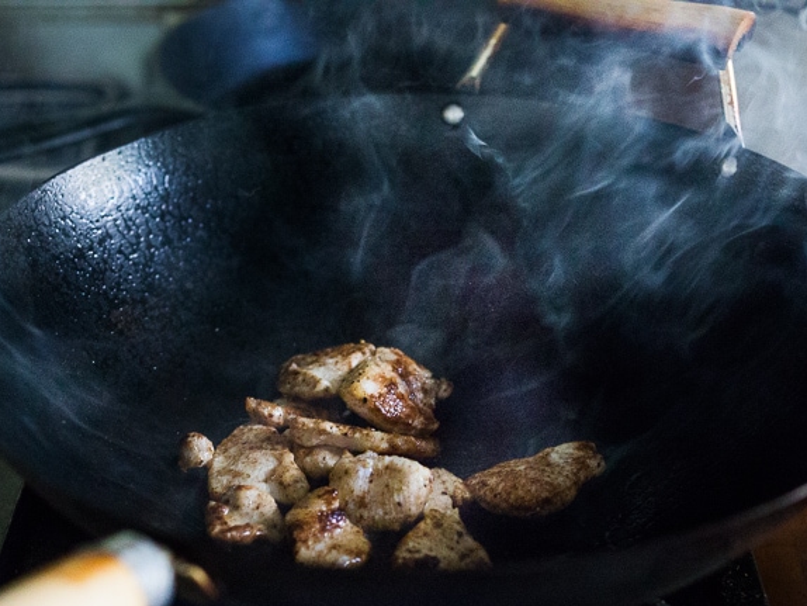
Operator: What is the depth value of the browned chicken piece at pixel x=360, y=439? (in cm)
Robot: 45.8
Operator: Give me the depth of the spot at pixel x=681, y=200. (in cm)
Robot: 48.5
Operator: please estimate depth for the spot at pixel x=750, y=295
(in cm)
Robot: 45.6
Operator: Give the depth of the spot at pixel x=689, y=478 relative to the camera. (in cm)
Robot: 43.1
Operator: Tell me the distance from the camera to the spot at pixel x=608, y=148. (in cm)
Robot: 50.0
